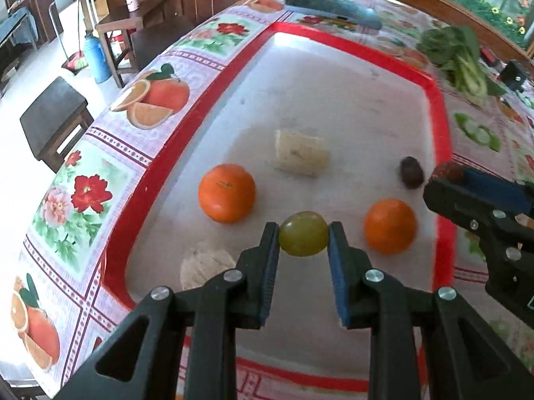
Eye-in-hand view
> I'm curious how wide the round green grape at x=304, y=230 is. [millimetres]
24 mm
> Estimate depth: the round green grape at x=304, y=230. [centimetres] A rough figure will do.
11 cm
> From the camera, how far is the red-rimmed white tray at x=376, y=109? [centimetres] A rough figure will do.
23 cm
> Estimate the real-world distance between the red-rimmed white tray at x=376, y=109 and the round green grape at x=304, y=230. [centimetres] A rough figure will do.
16 cm
